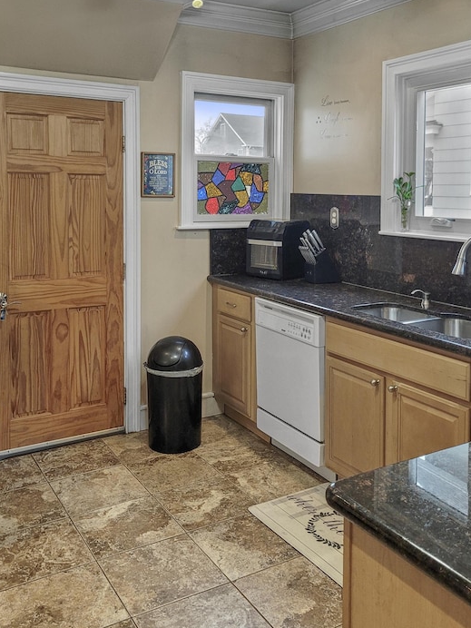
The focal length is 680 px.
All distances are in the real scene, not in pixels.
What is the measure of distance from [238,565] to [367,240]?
205cm

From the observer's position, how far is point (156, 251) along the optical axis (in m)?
4.30

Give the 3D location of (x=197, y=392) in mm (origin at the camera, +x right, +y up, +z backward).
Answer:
(-226, -466, -4034)

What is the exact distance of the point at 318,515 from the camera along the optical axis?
3238 millimetres

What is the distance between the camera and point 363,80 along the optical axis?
395 cm

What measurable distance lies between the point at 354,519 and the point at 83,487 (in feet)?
8.56

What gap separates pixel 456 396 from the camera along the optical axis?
8.71 feet

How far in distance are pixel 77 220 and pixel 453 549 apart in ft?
11.0

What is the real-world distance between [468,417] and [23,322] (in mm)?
2540

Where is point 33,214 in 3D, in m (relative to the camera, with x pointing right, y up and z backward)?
(-1.15, 0.56, -3.89)

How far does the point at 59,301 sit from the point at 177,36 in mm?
1761

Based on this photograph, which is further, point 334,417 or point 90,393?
point 90,393

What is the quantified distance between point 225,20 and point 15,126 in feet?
4.86

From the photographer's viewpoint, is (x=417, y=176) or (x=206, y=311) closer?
(x=417, y=176)

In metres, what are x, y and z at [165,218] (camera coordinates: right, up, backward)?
(-0.44, 0.60, -4.30)

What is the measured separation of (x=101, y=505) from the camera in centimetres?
335

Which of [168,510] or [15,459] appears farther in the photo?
[15,459]

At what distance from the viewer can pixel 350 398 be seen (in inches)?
129

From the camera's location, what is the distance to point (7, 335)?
154 inches

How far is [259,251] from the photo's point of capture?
4.40 metres

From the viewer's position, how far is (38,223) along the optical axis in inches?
154
